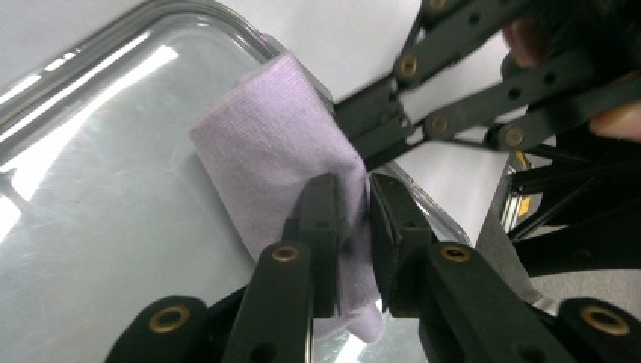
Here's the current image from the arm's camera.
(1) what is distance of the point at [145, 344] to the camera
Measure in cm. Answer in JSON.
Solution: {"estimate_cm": 4.9}
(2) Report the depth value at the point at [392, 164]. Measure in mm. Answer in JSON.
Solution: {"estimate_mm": 167}
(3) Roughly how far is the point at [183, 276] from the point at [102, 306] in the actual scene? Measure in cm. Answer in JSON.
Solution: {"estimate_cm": 2.4}
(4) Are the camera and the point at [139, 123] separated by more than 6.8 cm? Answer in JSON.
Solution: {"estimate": true}
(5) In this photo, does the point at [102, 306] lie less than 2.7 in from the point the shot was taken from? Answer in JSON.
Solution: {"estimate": false}
